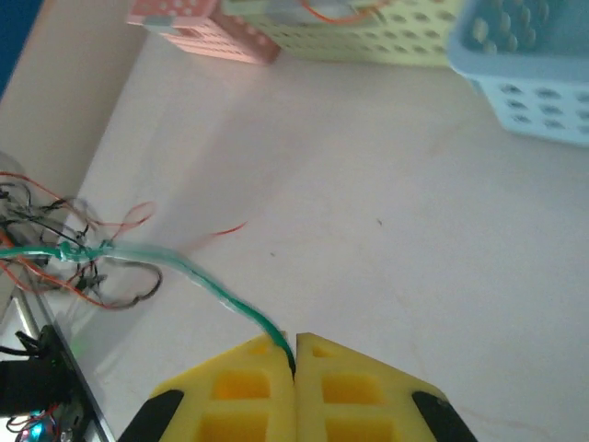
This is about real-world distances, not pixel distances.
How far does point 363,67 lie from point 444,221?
0.481 feet

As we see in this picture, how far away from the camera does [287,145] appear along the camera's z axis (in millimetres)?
318

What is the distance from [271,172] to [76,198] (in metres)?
0.440

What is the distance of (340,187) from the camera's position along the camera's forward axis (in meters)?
0.270

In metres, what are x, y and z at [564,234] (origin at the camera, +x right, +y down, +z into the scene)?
(0.135, 0.007, 0.177)

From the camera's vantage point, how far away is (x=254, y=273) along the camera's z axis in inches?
11.82

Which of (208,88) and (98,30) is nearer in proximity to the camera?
(208,88)

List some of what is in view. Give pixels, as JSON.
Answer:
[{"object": "green cable", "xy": [218, 289]}]

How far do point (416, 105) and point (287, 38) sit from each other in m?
0.123

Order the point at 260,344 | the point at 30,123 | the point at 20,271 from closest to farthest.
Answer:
the point at 260,344 → the point at 30,123 → the point at 20,271

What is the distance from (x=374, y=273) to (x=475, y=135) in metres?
0.105

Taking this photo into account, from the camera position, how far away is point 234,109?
15.10 inches

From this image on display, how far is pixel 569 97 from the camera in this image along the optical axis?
0.455 feet

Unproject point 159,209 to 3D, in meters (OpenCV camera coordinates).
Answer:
(-0.155, -0.013, 0.422)

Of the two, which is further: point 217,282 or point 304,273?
point 217,282

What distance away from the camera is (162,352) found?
34.7cm

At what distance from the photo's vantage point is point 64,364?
17.75 inches

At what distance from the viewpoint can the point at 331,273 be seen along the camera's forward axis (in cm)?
25.4
